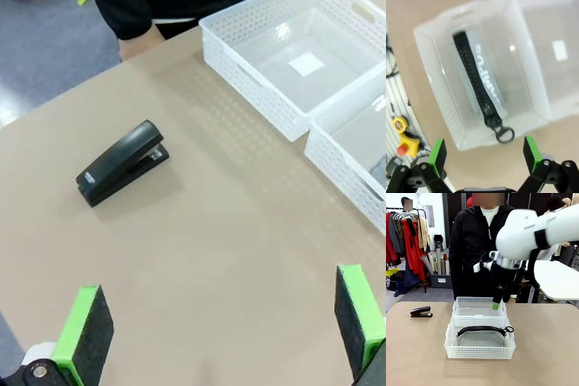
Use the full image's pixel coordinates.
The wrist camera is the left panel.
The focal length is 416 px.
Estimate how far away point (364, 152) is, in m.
0.553
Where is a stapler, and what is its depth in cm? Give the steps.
Pixel: (121, 163)
Edge pixels: (78, 191), (161, 135)
Size in pixels = √((161 - 78)² + (191 - 135)²) = 100 px
True size ≈ 11.6 cm
Distance from the camera = focal length × true size / size in pixels = 416 × 11.6 / 100 = 48.3 cm
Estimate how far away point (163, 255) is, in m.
0.467
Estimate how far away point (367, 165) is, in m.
0.541
